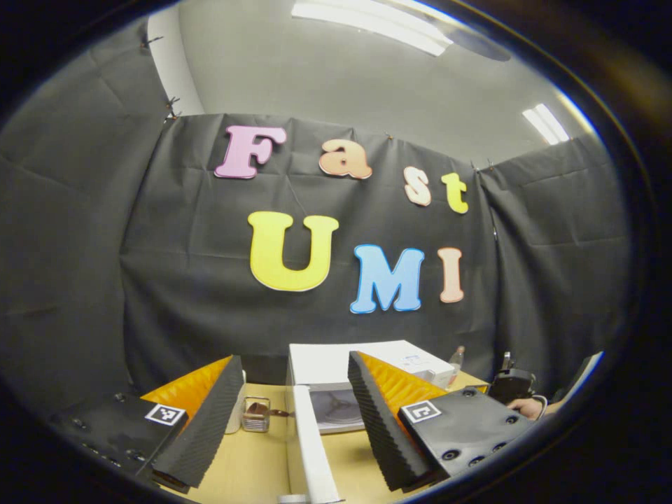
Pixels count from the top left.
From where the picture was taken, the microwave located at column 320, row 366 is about 503 millimeters away.
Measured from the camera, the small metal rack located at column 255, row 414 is 410 millimeters away.
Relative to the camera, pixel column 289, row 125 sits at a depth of 936 millimeters.
